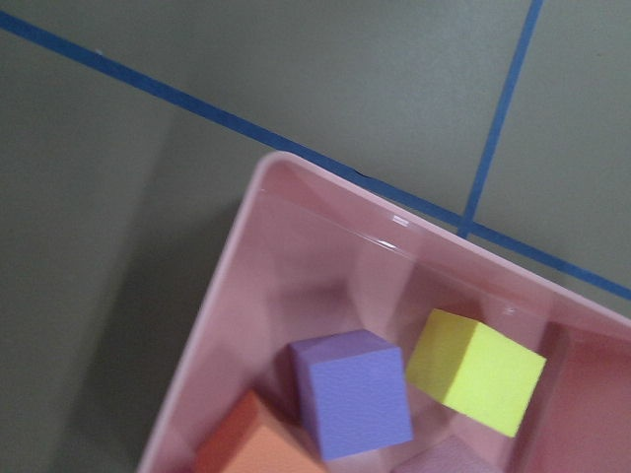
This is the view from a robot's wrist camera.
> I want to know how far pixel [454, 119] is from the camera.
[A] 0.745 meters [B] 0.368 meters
[B]
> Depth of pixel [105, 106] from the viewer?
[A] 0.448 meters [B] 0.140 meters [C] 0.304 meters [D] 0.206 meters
[C]
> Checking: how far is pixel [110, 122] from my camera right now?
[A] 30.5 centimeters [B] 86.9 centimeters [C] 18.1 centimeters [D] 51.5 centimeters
[A]
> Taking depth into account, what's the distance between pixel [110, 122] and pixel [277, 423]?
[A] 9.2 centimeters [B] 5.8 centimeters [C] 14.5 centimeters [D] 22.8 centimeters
[D]
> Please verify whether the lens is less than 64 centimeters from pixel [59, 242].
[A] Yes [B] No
[A]
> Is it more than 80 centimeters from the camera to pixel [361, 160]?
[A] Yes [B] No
[B]
